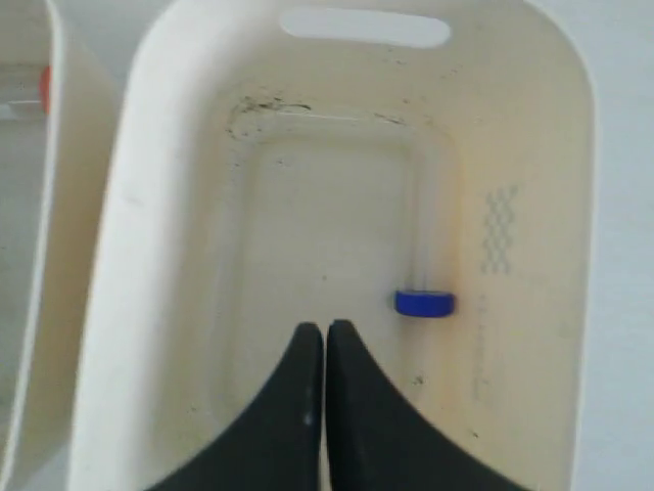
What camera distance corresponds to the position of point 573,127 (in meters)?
0.198

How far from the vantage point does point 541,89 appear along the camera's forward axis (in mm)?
214

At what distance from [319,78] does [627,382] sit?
0.275 m

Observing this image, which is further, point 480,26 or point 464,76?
point 464,76

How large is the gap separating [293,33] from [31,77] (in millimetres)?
193

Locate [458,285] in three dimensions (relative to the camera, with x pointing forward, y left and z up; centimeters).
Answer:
(30.2, -8.0, -3.7)

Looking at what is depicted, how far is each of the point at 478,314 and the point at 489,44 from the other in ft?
0.445

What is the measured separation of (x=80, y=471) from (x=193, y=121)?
0.158 metres

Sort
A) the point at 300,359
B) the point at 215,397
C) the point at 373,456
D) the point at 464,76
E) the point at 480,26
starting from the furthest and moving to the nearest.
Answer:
the point at 215,397, the point at 464,76, the point at 480,26, the point at 300,359, the point at 373,456

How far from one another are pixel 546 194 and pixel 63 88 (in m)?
0.194

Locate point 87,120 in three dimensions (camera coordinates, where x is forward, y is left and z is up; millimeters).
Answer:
(200, 94, 41)

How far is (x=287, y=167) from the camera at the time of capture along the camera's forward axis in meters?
0.319

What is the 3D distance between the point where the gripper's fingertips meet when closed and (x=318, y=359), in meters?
0.024

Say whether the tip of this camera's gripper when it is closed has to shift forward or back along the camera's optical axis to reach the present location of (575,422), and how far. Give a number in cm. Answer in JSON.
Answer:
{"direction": "forward", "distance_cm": 6.0}

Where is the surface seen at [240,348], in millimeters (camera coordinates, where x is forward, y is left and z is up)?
(309, 52, -76)

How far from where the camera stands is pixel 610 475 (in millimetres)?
325

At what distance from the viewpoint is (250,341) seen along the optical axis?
0.309m

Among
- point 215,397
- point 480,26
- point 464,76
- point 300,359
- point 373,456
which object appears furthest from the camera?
point 215,397

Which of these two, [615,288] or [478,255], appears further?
[615,288]

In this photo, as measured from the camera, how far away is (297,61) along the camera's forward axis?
262 mm

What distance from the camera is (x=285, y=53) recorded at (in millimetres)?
252

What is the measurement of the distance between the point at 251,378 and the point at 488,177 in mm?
182

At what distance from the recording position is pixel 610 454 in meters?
0.326

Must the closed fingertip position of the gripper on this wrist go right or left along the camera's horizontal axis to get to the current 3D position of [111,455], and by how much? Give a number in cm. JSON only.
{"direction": "left", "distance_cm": 8.2}

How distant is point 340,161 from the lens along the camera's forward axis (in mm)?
321

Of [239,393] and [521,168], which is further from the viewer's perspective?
[239,393]

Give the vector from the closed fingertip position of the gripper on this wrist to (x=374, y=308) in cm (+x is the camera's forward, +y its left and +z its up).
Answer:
(19.3, -3.1, -2.0)
